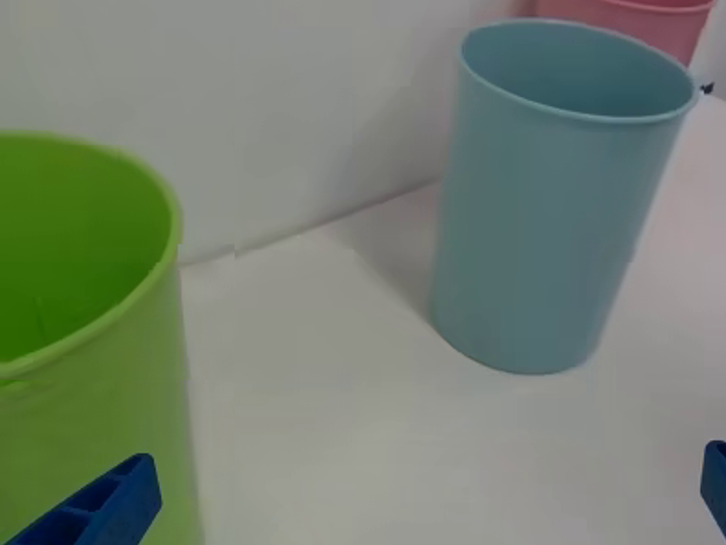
Prompt: Tell me: the light blue bin or the lime green tub, which is nearer the camera?
Response: the lime green tub

Prompt: How about the light blue bin, does it exceed 300mm across?
Response: no

Prompt: Need to know how long the light blue bin is before moving on. Give it in millimeters.
Response: about 268mm

Prompt: how far is it the light blue bin at pixel (539, 208) to the lime green tub at pixel (74, 373)
Give it in millimeters.
Response: about 300mm

